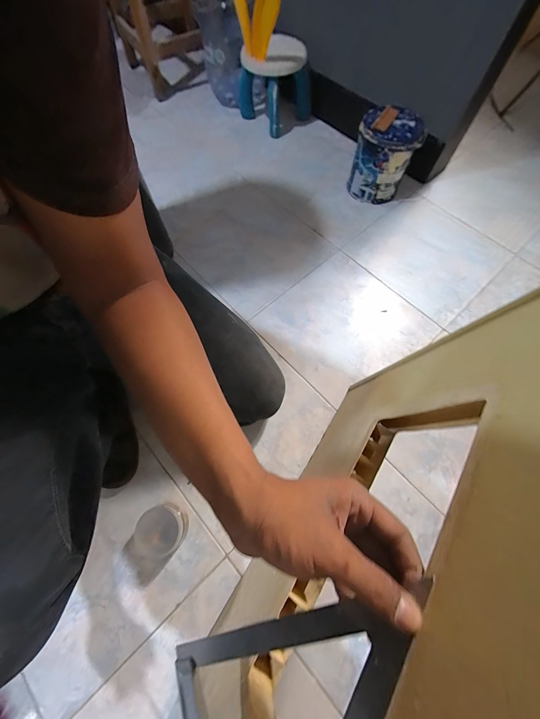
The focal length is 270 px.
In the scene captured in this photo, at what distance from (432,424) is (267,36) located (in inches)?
48.65

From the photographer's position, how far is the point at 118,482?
1.971 feet

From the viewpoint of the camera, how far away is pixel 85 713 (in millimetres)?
490

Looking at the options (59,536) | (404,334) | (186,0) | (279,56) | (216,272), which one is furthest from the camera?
(186,0)

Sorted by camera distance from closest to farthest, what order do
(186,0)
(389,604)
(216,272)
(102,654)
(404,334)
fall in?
(389,604), (102,654), (404,334), (216,272), (186,0)

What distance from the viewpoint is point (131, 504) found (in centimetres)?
61.1

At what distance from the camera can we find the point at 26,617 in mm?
233

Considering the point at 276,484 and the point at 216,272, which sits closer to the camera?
the point at 276,484

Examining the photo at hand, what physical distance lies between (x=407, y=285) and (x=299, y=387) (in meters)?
0.472

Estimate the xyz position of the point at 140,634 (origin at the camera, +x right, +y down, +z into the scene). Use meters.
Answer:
(-0.251, 0.534, 0.531)

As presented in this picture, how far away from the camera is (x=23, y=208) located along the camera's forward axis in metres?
0.212

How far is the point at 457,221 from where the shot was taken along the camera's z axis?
37.33 inches

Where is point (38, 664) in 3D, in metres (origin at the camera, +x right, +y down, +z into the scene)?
(-0.433, 0.573, 0.514)

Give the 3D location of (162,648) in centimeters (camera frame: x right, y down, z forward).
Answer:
(-20.5, 55.1, 52.3)

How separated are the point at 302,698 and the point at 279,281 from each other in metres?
0.917

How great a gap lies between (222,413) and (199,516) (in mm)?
471

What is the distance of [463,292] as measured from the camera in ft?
2.742

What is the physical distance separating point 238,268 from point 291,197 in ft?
1.251

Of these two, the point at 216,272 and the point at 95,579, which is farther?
the point at 216,272

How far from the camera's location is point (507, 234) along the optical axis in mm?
943

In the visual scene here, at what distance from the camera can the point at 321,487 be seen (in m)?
0.215

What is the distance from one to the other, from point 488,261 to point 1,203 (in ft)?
3.750

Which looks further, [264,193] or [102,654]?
[264,193]
